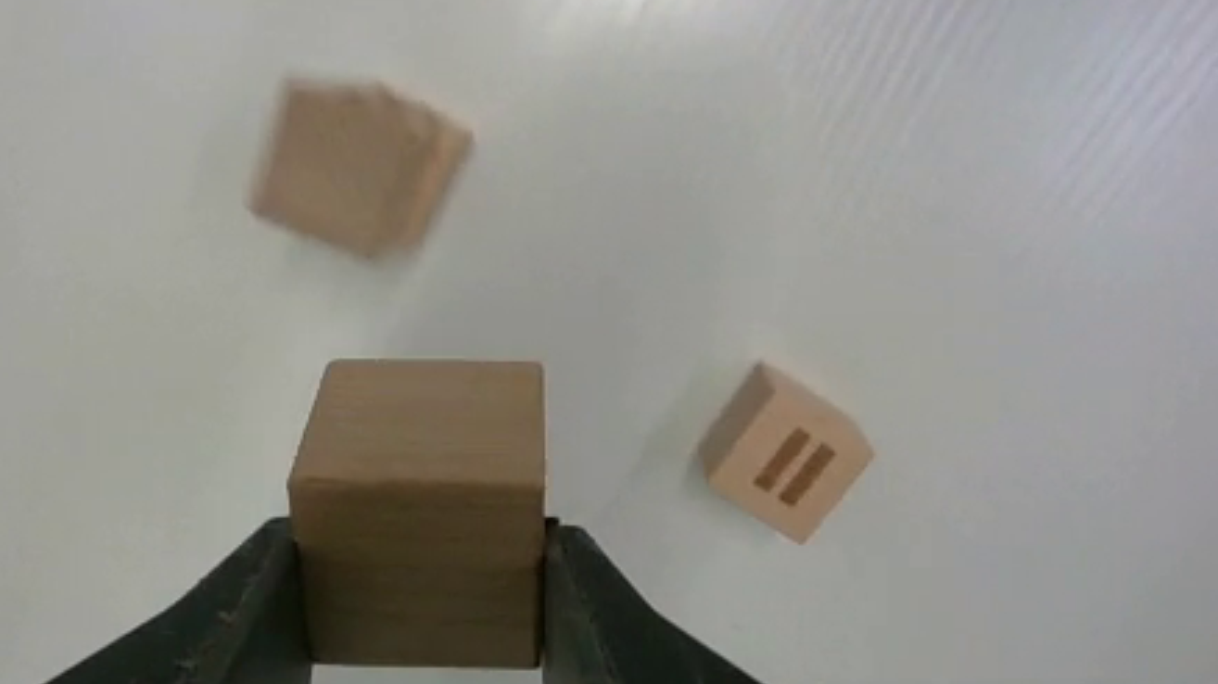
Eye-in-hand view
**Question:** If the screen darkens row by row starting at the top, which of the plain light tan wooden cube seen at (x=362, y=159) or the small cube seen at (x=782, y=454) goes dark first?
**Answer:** the plain light tan wooden cube

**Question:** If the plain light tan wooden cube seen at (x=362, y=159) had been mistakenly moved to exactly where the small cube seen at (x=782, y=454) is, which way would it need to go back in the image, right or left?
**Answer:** left

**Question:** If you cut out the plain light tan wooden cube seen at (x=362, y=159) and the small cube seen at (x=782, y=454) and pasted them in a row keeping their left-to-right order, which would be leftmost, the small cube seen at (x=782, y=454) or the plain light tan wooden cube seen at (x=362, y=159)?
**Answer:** the plain light tan wooden cube

